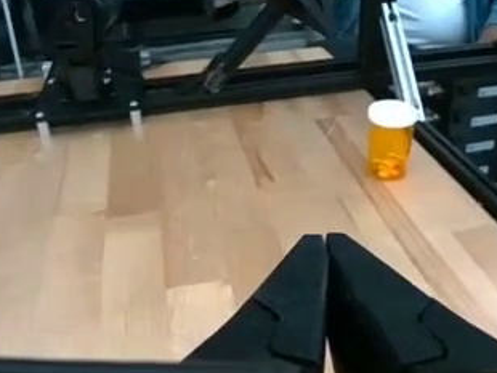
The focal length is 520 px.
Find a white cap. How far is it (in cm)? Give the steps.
Position in the image: (391, 114)
Edge pixels: (367, 113), (416, 113)
Apparent span = 416 - 367 = 49 px
Actual span ≈ 4.3 cm
Distance = focal length × actual span / apparent span = 520 × 4.3 / 49 = 45.6 cm
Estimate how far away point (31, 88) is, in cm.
69.0
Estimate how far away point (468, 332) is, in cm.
6.5
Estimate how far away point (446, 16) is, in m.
1.350
